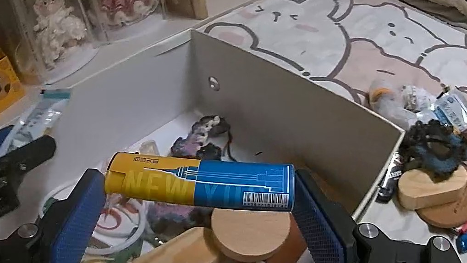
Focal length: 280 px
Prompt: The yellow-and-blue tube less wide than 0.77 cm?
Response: no

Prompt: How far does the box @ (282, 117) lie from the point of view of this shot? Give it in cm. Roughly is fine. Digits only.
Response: 28

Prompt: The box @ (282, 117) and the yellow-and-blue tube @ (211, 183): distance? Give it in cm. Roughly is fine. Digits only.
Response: 19

